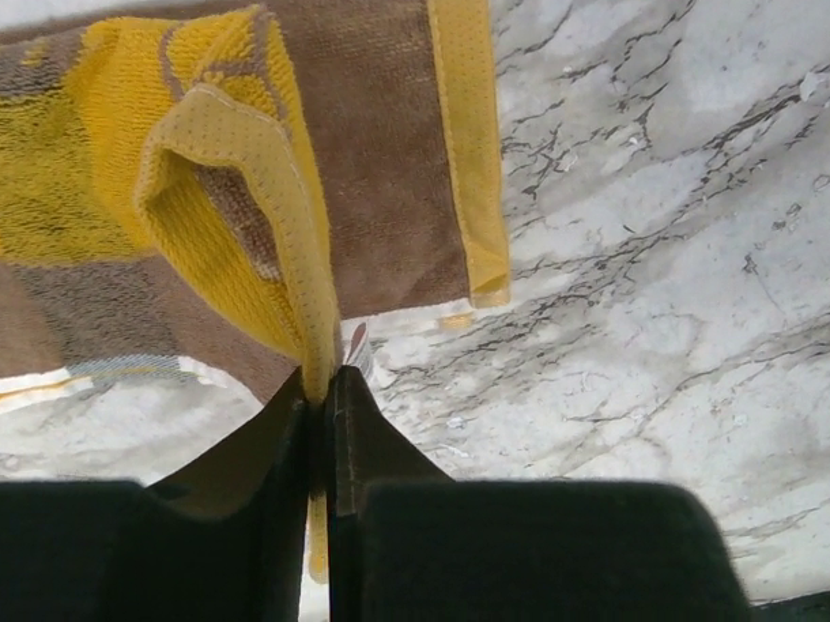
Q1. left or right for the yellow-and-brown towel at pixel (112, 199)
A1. Left

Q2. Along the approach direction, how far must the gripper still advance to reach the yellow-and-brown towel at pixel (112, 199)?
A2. 6.7 cm

